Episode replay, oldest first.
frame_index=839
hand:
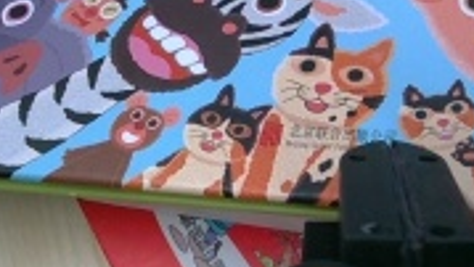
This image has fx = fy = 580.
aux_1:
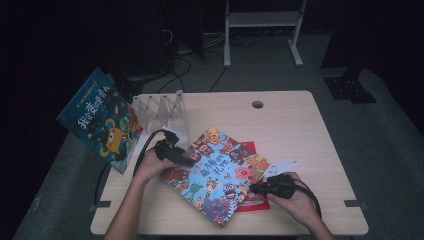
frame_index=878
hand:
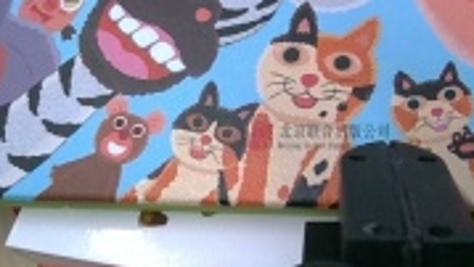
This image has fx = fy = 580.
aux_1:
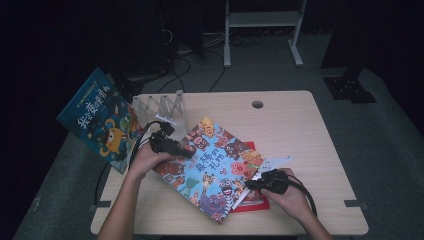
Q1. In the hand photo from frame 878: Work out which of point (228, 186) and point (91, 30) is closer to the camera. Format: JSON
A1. {"value": "point (228, 186)"}

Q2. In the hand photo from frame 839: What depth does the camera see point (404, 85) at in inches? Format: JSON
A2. {"value_in": 4.1}

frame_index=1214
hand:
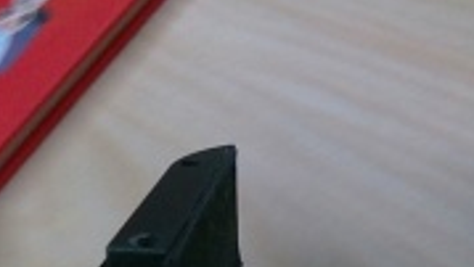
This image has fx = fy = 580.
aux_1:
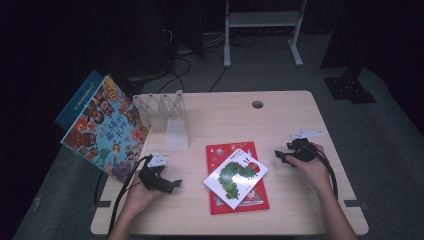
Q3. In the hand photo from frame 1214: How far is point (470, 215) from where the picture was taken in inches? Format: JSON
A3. {"value_in": 4.9}

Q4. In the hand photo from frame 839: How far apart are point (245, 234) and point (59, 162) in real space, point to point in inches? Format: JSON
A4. {"value_in": 1.7}

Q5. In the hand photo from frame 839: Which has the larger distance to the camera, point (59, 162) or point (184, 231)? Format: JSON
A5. {"value": "point (184, 231)"}

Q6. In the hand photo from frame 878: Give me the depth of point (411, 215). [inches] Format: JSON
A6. {"value_in": 2.8}

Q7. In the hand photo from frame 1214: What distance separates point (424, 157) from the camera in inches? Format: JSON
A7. {"value_in": 5.2}

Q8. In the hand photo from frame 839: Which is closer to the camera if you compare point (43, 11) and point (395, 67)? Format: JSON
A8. {"value": "point (395, 67)"}

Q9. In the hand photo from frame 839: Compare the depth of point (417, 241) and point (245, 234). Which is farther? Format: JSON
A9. {"value": "point (245, 234)"}

